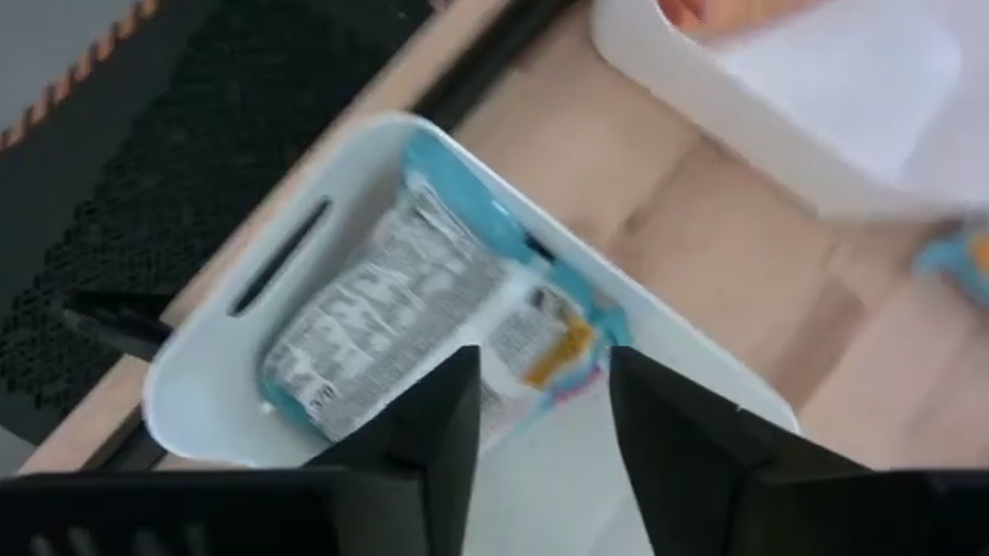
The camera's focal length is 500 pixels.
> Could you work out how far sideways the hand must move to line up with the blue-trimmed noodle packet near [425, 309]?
left 38 mm
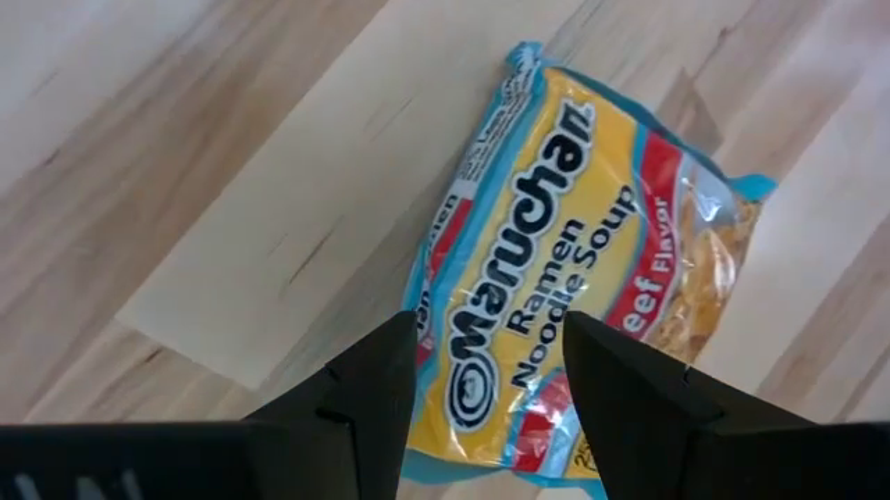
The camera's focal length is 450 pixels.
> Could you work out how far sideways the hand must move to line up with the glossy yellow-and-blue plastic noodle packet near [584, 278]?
right 30 mm
